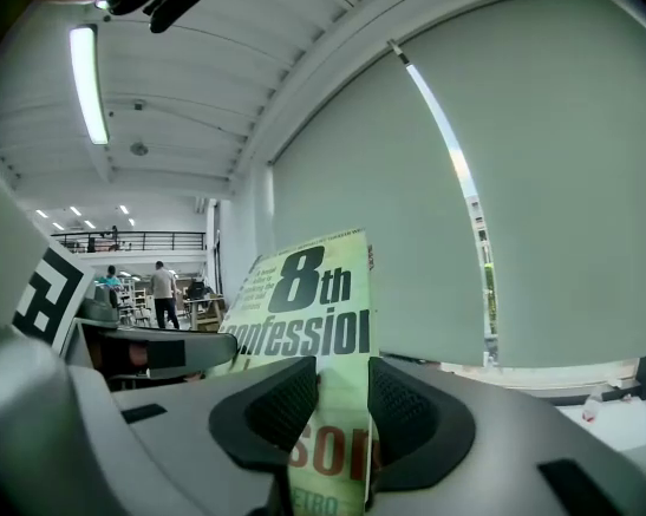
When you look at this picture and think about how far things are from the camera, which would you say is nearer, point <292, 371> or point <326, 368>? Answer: point <292, 371>
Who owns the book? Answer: Can't tell from the photo.
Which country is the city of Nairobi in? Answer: Nairobi is in Kenya.
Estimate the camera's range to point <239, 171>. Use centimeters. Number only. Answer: 233.4
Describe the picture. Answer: A gripper with black fingers holds a pale green book in a large white room with tall window blinds and people in the background.
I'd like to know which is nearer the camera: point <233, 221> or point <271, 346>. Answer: point <271, 346>
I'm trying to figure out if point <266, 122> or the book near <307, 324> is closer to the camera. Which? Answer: book near <307, 324>
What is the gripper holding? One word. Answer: Book
